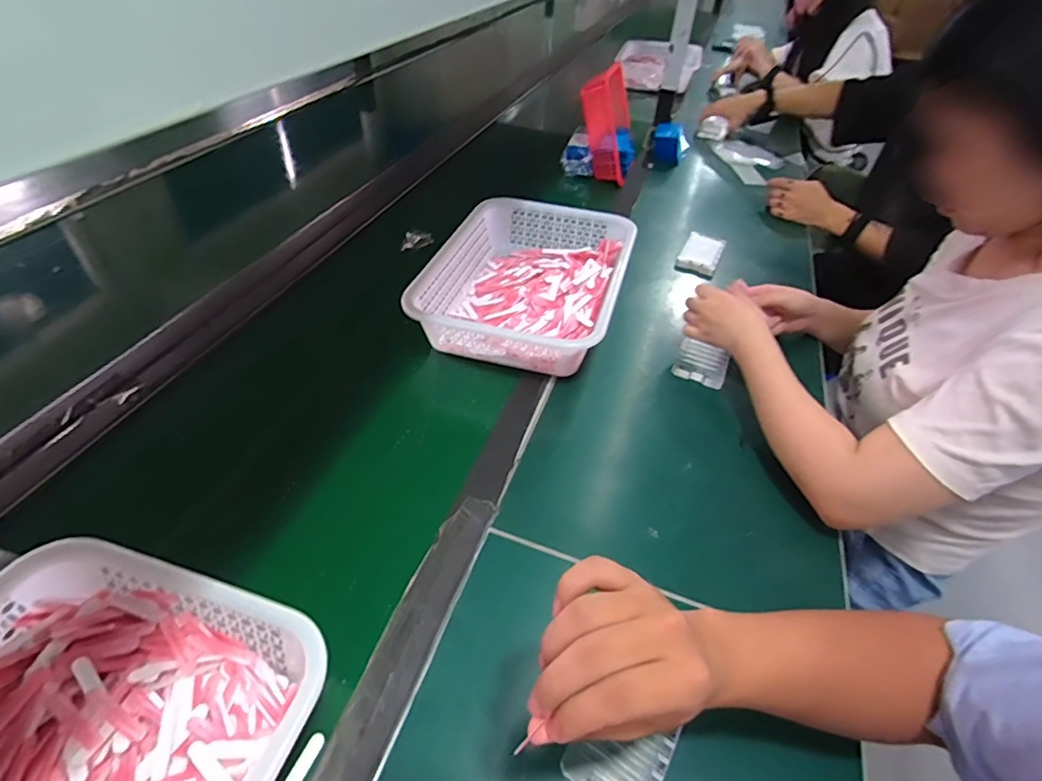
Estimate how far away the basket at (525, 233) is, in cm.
79.0
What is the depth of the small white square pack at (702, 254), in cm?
96.3
